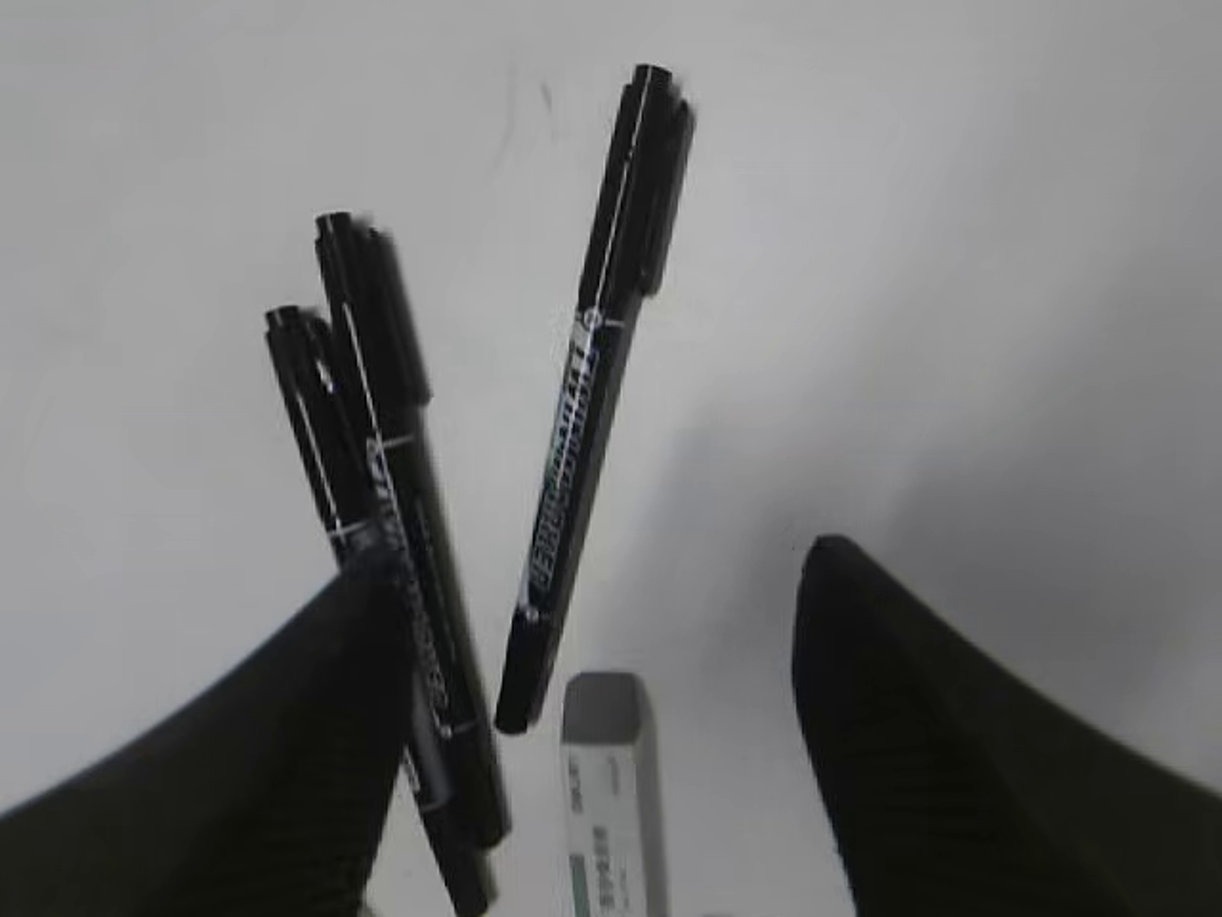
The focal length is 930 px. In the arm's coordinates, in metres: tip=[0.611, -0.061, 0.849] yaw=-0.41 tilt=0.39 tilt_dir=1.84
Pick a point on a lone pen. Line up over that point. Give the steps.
Lone pen: pixel (583, 396)
Where the gripper would land: (686, 505)
Error right in the picture ~ -0.019 m
Error up in the picture ~ 0.022 m
Picture right, in the arm's axes = (cos(yaw), sin(yaw)) = (cos(-0.41), sin(-0.41)) = (0.917, -0.399)
Picture up, in the arm's axes = (-sin(yaw), cos(yaw)) = (0.399, 0.917)
Move = error right * picture right + error up * picture up = -0.019 * (0.917, -0.399) + 0.022 * (0.399, 0.917) = (-0.009, 0.028) m
New position = tip + move = (0.611, -0.061) + (-0.009, 0.028) = (0.602, -0.033) m
Length of the move = sqrt((-0.009)**2 + 0.028**2) = 0.029 m
Lined up already (within 0.02 m)? 0.029 >= 0.02, so no
